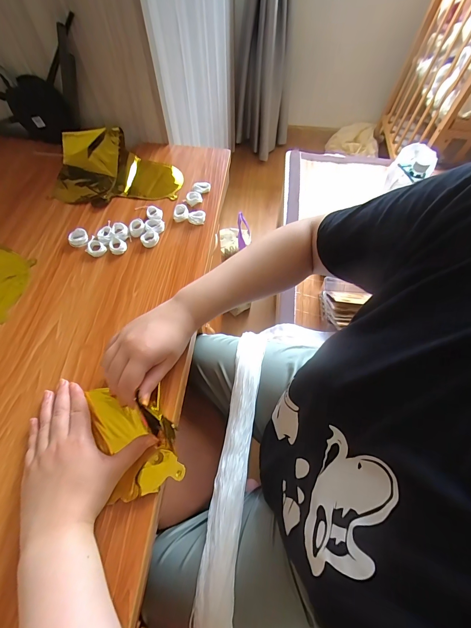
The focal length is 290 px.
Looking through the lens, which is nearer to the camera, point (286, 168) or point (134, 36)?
point (134, 36)

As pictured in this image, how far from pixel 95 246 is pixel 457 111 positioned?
1232 mm

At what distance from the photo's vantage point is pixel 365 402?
246 millimetres

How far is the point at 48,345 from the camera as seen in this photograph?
40.4 cm

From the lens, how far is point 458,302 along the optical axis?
207 millimetres

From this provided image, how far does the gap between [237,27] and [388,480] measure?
1776mm

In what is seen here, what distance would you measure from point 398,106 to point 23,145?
1627 millimetres

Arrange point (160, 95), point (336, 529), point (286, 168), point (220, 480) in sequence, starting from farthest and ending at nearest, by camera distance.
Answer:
1. point (286, 168)
2. point (160, 95)
3. point (220, 480)
4. point (336, 529)

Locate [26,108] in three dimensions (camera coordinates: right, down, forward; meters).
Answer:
(-0.417, -0.410, 0.575)

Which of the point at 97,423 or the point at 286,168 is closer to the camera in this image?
the point at 97,423

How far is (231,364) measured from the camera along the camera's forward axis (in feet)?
2.008

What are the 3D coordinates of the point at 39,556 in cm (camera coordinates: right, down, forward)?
(-16.9, 20.9, 24.9)

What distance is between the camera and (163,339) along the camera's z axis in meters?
0.342

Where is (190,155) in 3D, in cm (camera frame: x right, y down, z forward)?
(-9.3, -33.1, 60.4)

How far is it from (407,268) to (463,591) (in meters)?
0.218

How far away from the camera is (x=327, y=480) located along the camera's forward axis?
286 millimetres

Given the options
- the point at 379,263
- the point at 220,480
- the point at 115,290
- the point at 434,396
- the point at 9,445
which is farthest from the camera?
the point at 220,480

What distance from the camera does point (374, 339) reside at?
0.265 metres

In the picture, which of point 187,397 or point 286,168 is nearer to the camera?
point 187,397

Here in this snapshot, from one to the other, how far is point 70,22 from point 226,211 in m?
1.030

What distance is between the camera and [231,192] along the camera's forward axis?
4.767 feet

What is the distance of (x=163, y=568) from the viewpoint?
18.77 inches

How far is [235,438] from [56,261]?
43.9 cm
